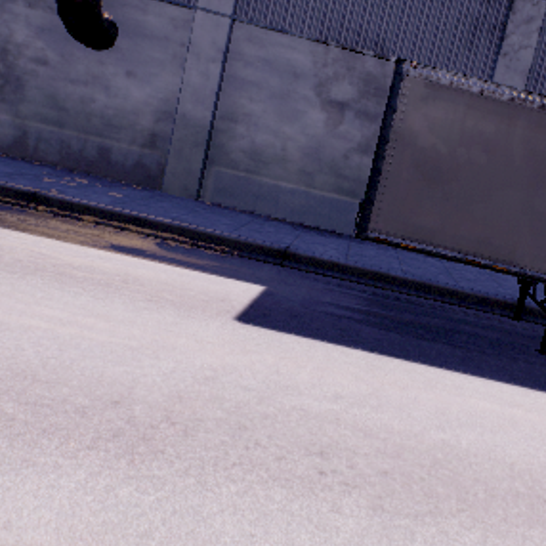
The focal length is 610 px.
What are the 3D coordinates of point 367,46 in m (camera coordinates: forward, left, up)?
(16.05, -2.58, 6.09)

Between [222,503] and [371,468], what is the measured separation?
4.41ft

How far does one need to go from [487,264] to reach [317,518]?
20.2ft

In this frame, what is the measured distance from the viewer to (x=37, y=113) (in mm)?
17790

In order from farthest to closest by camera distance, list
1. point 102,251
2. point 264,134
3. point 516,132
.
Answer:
1. point 264,134
2. point 102,251
3. point 516,132

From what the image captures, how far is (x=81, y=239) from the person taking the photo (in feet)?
36.8

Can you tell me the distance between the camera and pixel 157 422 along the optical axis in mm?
5287

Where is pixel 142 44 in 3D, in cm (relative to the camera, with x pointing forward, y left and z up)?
(1700, 328, 605)

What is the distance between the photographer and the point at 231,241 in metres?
12.8

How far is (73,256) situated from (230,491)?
6365mm

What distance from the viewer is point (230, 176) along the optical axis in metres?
17.3

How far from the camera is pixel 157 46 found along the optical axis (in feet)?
55.6

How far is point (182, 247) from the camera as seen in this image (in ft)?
40.2

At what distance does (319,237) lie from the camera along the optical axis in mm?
15390

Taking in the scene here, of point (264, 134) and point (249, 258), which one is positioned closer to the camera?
point (249, 258)

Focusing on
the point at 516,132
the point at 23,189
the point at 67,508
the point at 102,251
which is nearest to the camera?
the point at 67,508

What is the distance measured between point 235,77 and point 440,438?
43.3ft

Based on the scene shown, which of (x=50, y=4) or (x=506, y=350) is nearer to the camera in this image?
(x=506, y=350)

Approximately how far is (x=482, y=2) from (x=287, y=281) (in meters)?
10.0

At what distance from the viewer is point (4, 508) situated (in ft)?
13.2

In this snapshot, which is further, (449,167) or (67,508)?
(449,167)

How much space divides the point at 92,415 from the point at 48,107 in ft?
46.9

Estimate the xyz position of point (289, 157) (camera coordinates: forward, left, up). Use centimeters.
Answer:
(1695, -54, 319)
